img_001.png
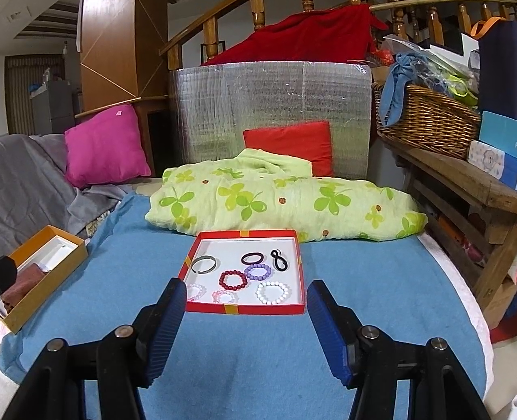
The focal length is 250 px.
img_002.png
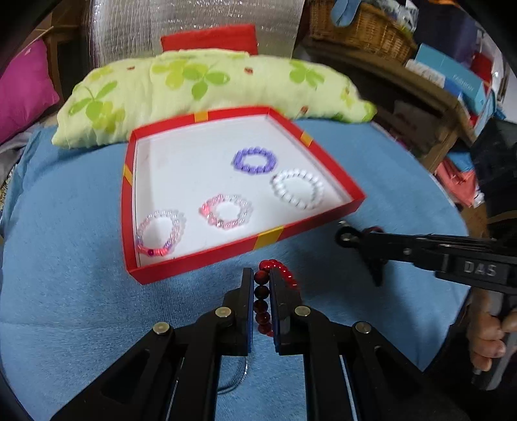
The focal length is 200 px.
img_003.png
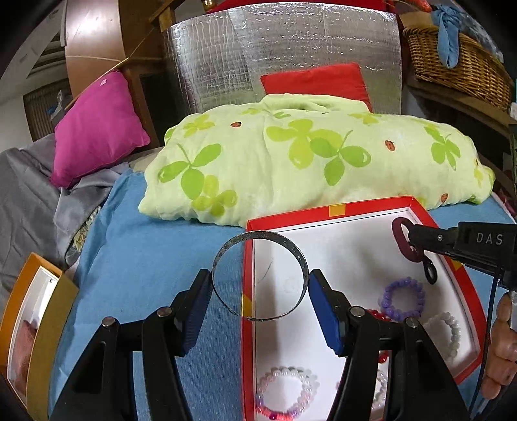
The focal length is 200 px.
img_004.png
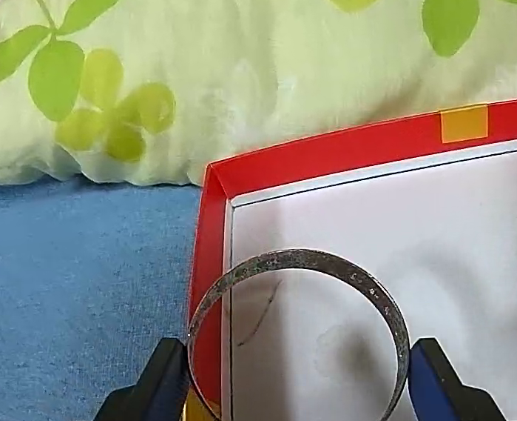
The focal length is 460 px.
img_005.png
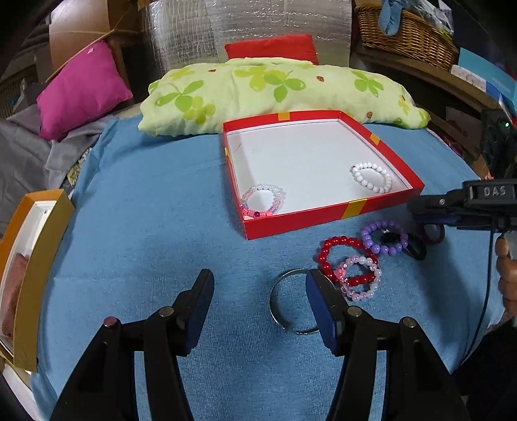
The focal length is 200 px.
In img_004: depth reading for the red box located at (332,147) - 21.3 cm
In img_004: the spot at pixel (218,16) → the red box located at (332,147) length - 8.6 cm
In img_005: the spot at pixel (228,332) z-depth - 15.3 cm
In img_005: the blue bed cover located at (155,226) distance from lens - 23.5 cm
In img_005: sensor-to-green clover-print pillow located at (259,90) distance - 35.0 cm
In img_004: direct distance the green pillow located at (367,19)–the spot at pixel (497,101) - 8.0 cm
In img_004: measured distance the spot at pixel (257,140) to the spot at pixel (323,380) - 11.6 cm
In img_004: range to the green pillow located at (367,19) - 20.0 cm
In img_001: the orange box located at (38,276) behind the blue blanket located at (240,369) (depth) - 11.9 cm
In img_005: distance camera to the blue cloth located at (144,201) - 27.0 cm
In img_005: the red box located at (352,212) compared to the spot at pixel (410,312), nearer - the spot at pixel (410,312)
